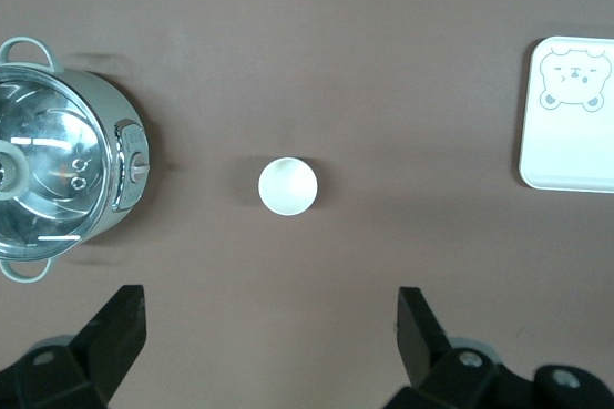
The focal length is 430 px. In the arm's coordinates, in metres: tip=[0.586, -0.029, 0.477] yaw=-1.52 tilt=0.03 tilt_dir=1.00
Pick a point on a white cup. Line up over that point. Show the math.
White cup: at (288, 181)
Spot straight below the gripper: (298, 173)
Gap right in the picture ≈ -0.014 m
Gap up in the picture ≈ -0.010 m
Picture right, in the arm's axes = (cos(yaw), sin(yaw)) = (cos(-1.52), sin(-1.52)) = (0.051, -0.999)
Picture up, in the arm's axes = (-sin(yaw), cos(yaw)) = (0.999, 0.051)
Move = gap right × picture right + gap up × picture up = -0.014 × (0.051, -0.999) + (-0.010) × (0.999, 0.051) = (-0.011, 0.013) m
Goal = tip + move = (0.586, -0.029) + (-0.011, 0.013) = (0.575, -0.016) m
Distance to move = √((-0.011)² + 0.013²) = 0.017 m
Lined up already (within 0.02 m)? 0.017 < 0.02, so yes
